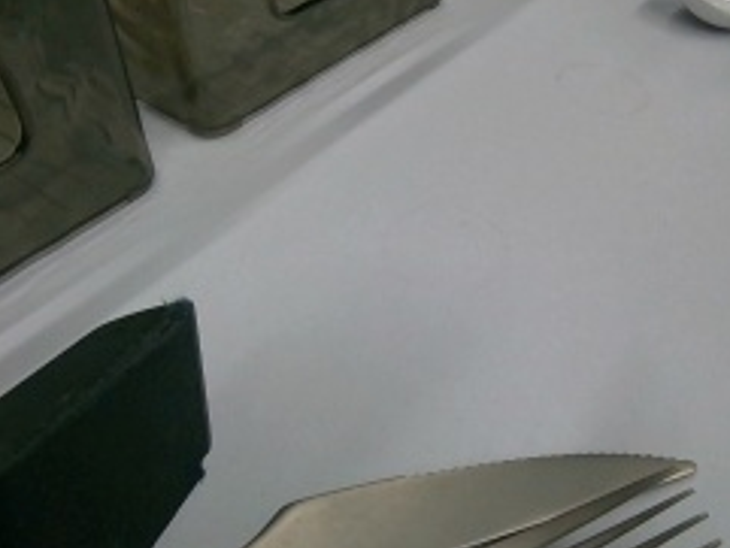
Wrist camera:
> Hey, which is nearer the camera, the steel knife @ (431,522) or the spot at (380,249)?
The steel knife @ (431,522).
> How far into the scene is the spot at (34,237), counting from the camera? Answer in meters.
0.20 m.
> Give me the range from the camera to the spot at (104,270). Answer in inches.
8 in.
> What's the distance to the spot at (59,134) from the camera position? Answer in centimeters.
19 cm.
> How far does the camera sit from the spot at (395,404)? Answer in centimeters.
17 cm.
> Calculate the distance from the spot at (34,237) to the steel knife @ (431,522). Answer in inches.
5 in.
